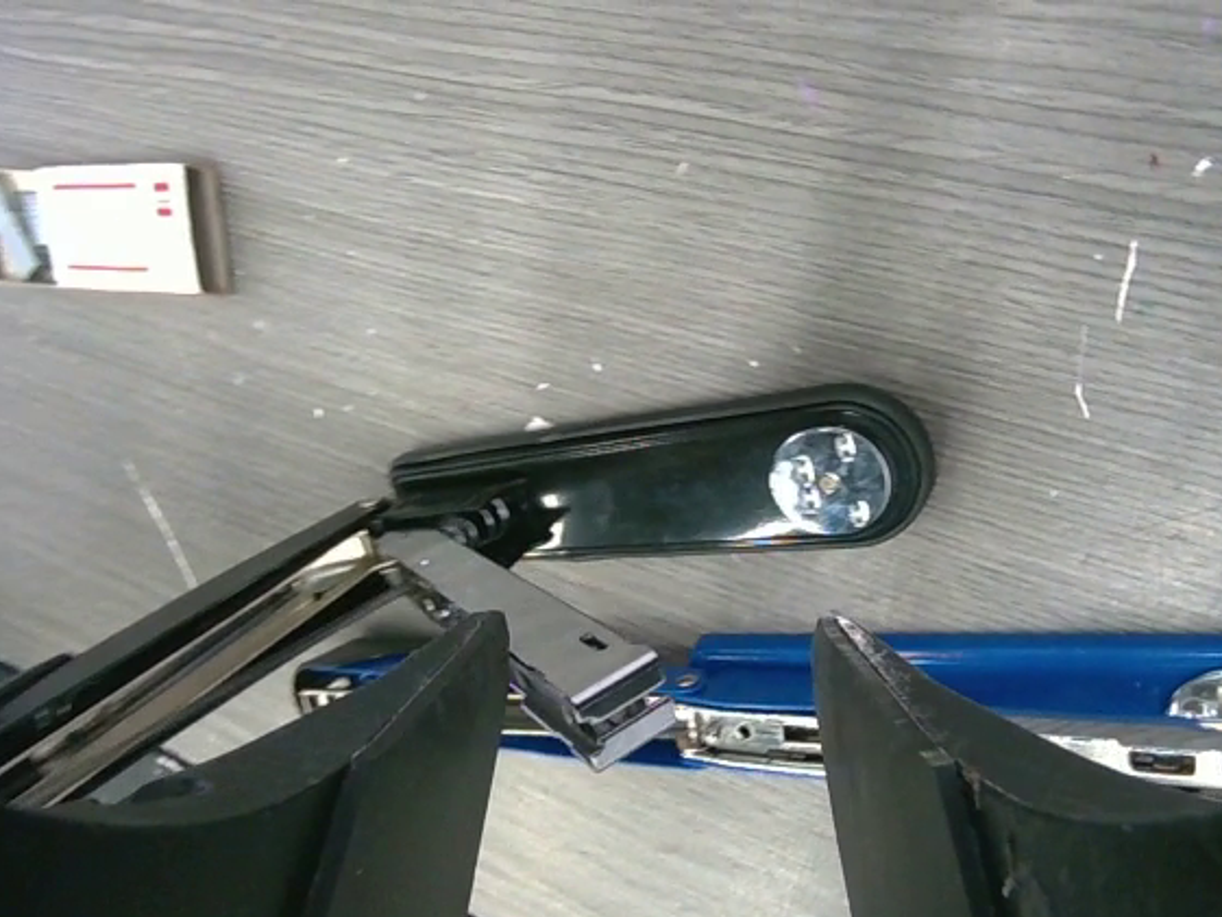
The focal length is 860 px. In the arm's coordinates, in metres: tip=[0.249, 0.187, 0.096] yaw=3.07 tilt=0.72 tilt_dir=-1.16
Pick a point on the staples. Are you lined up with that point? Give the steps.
Staples: pixel (103, 229)
Going straight down, the gripper lands at: (781, 529)
Gap right in the image: about -0.225 m
Gap up in the image: about 0.081 m
Image right, in the arm's axes = (cos(yaw), sin(yaw)) = (cos(3.07), sin(3.07)) = (-0.997, 0.072)
Image up, in the arm's axes = (-sin(yaw), cos(yaw)) = (-0.072, -0.997)
Move = gap right * image right + gap up * image up = -0.225 * (-0.997, 0.072) + 0.081 * (-0.072, -0.997) = (0.218, -0.097) m
Target = tip + move = (0.249, 0.187) + (0.218, -0.097) = (0.467, 0.090) m
Length of the move = sqrt(0.218^2 + (-0.097)^2) = 0.239 m
Lined up (within 0.02 m)? 0.239 >= 0.02, so no
